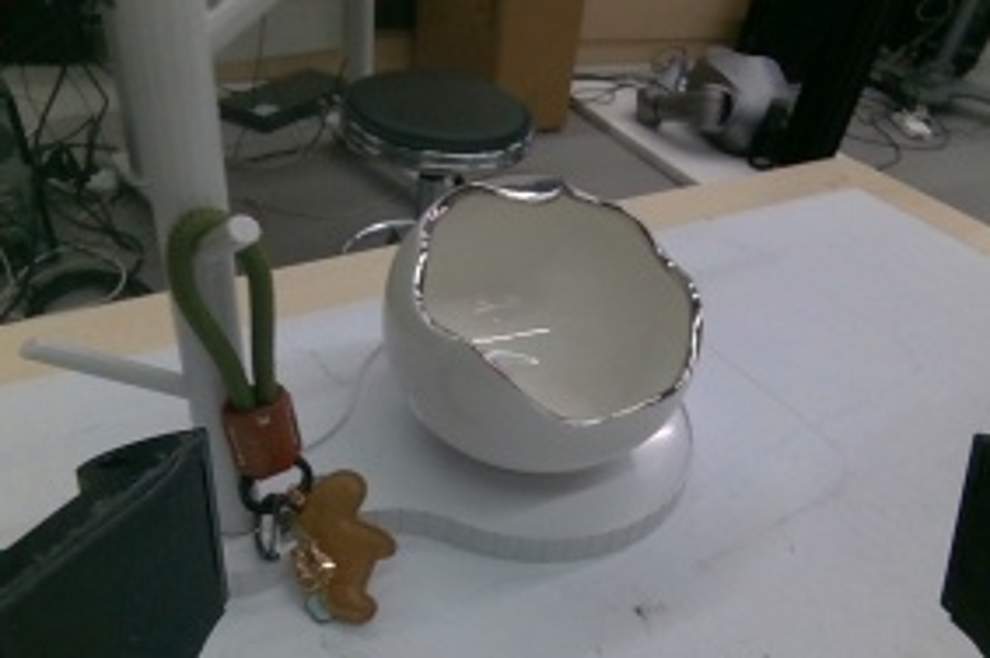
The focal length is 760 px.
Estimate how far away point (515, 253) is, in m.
0.349
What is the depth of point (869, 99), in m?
3.170
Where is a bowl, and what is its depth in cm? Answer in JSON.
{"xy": [540, 302], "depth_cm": 36.5}
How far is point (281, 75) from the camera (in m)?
2.280
